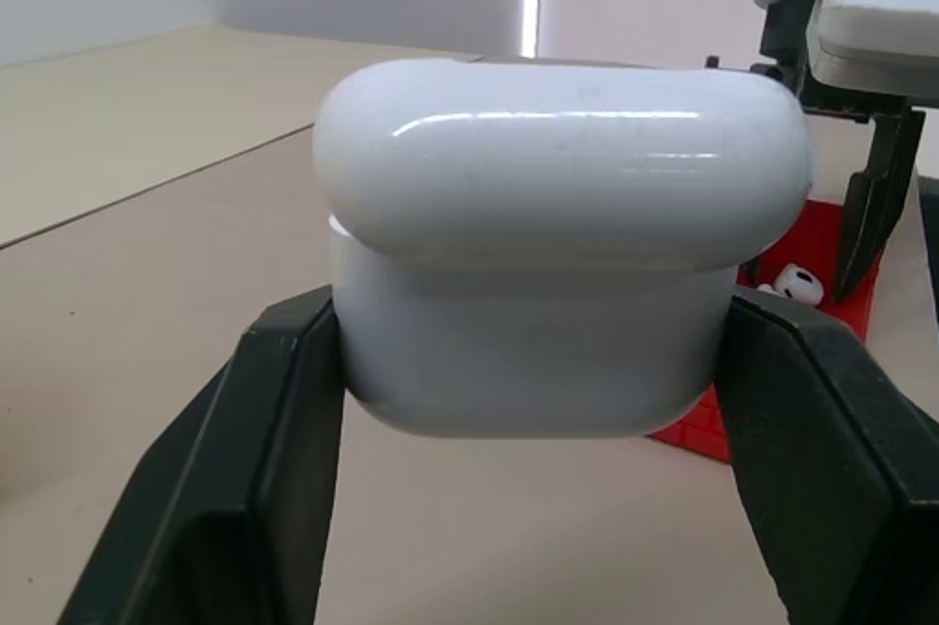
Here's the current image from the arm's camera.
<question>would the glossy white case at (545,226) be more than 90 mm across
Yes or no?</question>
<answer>no</answer>
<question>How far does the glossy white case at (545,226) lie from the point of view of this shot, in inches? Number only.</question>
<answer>2.7</answer>
